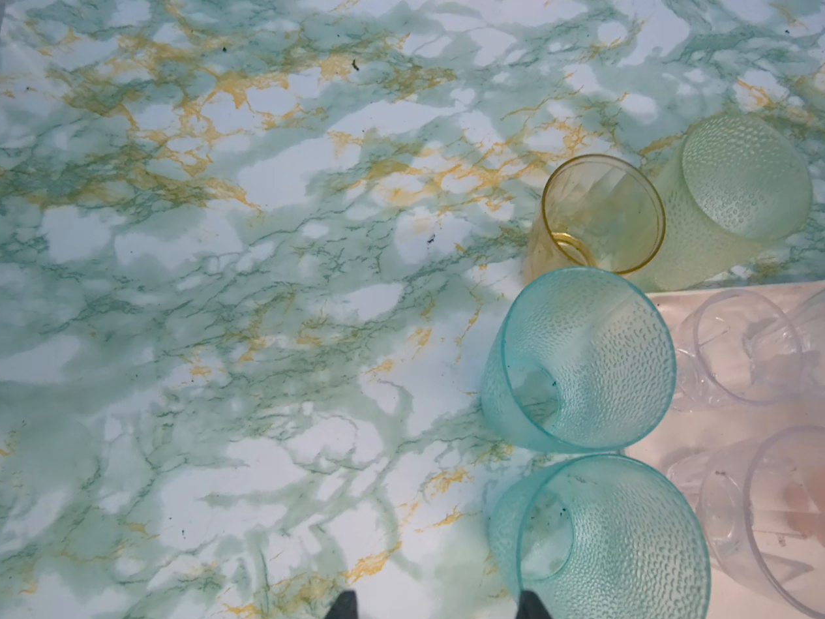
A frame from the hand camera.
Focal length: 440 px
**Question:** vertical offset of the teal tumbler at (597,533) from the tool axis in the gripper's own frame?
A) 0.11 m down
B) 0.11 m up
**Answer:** A

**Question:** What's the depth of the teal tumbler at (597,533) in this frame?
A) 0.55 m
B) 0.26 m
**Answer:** B

